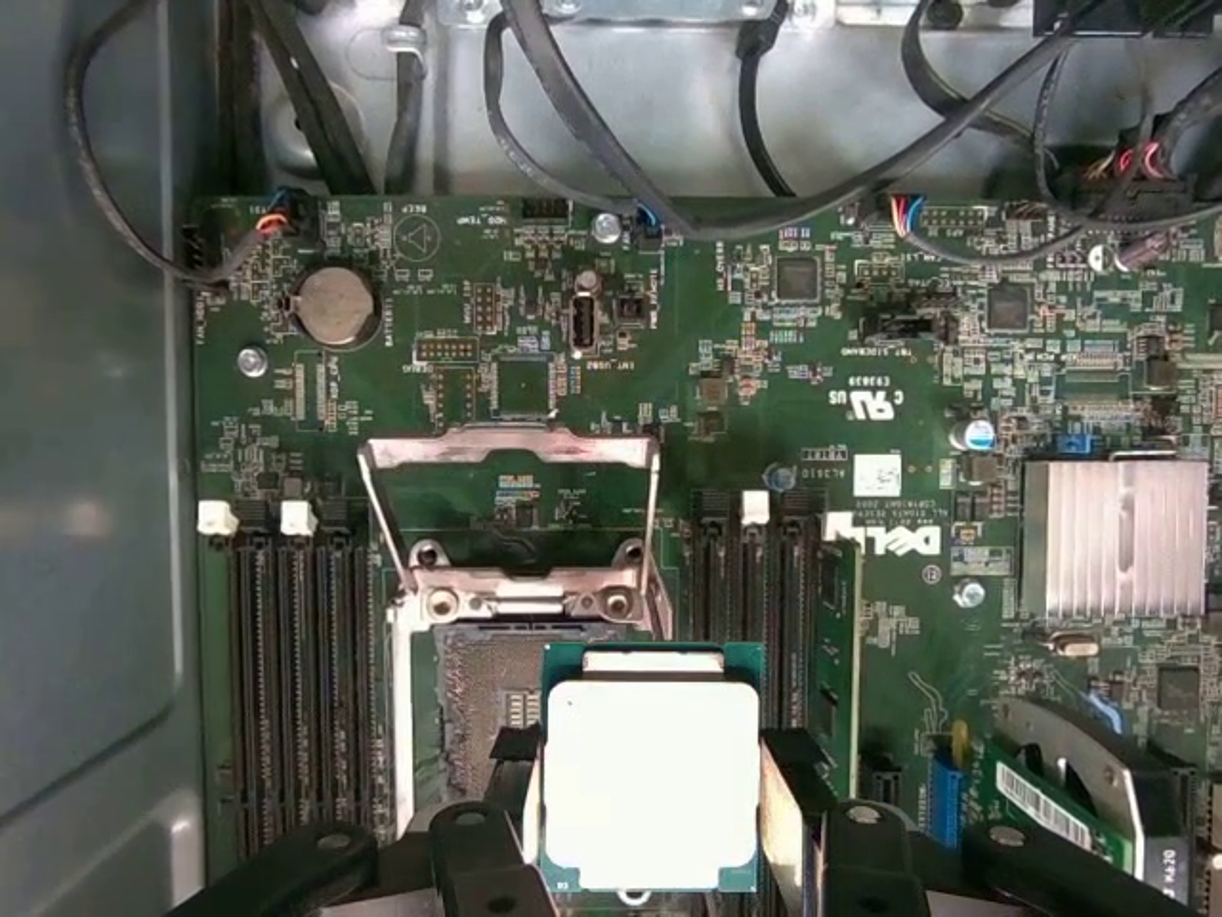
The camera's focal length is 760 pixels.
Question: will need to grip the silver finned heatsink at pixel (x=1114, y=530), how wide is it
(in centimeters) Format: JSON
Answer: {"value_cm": 4.7}

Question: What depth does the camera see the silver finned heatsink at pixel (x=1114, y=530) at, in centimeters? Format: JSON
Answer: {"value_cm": 20.0}

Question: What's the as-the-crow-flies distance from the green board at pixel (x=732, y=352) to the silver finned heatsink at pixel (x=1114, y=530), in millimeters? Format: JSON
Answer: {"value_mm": 113}

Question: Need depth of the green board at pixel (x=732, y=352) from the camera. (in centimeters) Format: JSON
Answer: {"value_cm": 20.8}

